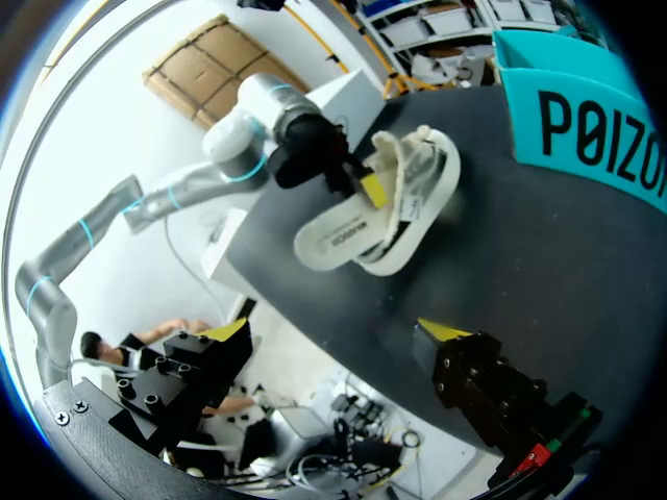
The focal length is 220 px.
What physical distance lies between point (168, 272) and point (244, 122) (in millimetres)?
1485

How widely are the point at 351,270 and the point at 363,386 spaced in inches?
29.80

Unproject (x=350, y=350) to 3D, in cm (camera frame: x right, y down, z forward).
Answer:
(2.3, 13.8, 27.0)

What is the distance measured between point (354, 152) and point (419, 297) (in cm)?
40.4

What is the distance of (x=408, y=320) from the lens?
24.5cm

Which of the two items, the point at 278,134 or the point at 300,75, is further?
the point at 300,75

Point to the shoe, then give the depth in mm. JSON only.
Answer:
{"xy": [354, 245], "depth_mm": 254}

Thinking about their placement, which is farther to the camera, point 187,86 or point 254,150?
point 187,86

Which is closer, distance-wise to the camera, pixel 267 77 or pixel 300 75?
pixel 267 77

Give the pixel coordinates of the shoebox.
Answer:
[594, 125]

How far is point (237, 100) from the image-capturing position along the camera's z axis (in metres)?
1.174

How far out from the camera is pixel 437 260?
0.259 metres

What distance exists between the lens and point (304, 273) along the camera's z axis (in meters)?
0.406

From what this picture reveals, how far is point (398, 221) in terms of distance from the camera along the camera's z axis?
255 millimetres

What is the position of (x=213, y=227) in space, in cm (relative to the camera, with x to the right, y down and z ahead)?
(-87.1, -13.8, 143.8)

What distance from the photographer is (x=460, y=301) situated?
21.5 cm

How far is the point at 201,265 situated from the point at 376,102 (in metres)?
1.465

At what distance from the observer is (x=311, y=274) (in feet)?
1.290

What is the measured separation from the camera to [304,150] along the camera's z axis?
268mm
